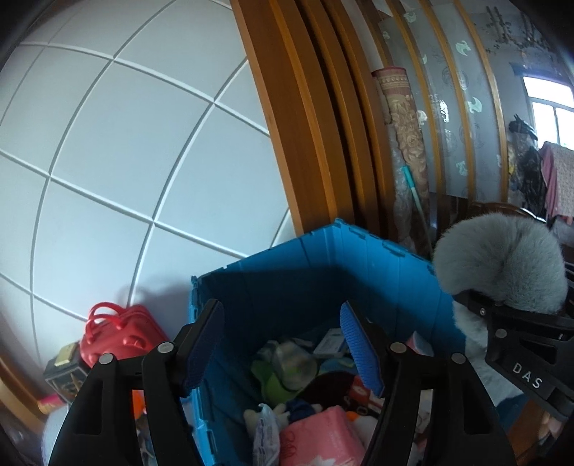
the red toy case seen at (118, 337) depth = 18 inches.
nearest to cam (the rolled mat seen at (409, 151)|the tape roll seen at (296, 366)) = The tape roll.
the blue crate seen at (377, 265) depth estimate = 17 inches.
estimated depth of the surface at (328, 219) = 30 inches.
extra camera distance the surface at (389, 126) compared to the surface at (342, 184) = 4 inches.
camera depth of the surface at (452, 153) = 35 inches.
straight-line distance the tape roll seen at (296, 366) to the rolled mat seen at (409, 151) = 40 inches.
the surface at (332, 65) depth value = 22 inches.
